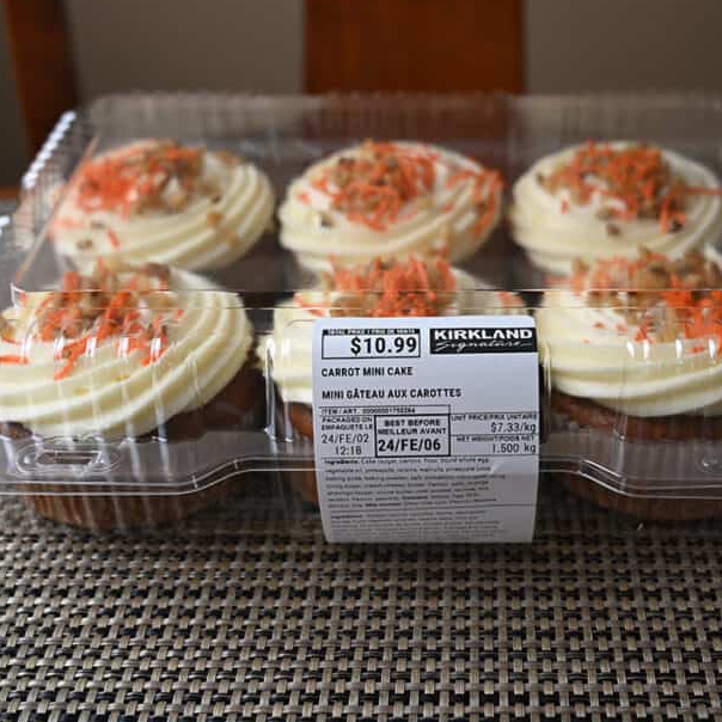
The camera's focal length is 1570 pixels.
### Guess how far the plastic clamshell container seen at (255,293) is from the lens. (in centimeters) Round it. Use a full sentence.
The scene depth at the plastic clamshell container seen at (255,293) is 58 centimetres.

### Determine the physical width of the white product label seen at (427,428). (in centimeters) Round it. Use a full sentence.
The breadth of the white product label seen at (427,428) is about 8 centimetres.

